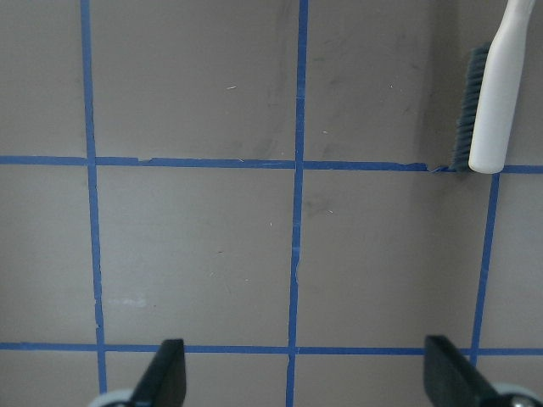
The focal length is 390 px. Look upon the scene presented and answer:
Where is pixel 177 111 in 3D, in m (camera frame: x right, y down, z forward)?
(-0.110, -0.108, 0.456)

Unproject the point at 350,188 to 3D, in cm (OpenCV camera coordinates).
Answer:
(9.4, -2.0, 47.4)

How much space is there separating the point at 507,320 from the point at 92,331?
534 mm

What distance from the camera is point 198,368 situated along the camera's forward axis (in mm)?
514

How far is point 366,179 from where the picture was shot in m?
0.472

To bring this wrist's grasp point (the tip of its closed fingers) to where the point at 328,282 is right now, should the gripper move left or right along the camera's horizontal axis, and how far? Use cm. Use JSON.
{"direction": "right", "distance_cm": 5.8}

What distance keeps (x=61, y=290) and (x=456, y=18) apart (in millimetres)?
570

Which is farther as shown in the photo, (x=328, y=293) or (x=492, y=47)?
(x=328, y=293)

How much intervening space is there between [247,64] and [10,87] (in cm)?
27.3

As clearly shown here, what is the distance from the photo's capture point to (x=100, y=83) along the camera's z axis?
45.0 cm

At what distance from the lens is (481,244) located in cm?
48.8

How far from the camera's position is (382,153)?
46.7 cm

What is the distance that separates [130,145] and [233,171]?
12.5cm

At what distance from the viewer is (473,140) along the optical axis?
0.408 metres

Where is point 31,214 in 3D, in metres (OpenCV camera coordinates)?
(-0.292, 0.012, 0.475)

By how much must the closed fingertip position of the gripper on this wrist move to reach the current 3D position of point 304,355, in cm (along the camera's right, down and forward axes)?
(2.9, 13.8, 35.2)

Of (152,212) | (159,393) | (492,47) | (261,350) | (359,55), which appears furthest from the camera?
(261,350)

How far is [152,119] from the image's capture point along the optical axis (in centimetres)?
45.7

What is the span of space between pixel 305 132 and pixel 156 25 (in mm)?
206

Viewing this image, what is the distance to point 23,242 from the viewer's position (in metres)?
0.481

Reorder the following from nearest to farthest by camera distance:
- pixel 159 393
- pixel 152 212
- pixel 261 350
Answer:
pixel 159 393
pixel 152 212
pixel 261 350

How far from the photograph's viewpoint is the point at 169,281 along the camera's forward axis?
19.39 inches

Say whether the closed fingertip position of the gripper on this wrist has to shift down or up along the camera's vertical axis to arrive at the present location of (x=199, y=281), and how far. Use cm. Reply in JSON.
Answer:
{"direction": "down", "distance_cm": 3.9}

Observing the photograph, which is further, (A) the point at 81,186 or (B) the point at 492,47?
(A) the point at 81,186

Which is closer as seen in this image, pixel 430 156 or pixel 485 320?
pixel 430 156

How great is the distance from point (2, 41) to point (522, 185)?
628 mm

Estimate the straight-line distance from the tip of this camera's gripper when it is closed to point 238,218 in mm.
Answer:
326
